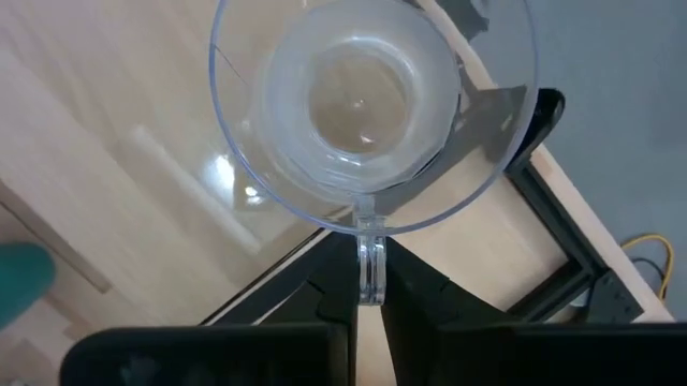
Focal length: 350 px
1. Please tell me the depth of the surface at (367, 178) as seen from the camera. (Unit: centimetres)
Roughly 16.0 centimetres.
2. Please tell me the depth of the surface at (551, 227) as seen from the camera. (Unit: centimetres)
Roughly 32.0 centimetres.
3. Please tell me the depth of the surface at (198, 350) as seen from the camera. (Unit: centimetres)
Roughly 3.3 centimetres.
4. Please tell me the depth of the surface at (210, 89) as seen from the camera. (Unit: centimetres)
Roughly 16.1 centimetres.
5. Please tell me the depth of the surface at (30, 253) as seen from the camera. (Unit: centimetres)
Roughly 30.3 centimetres.
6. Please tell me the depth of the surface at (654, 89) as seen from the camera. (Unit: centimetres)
Roughly 111.2 centimetres.
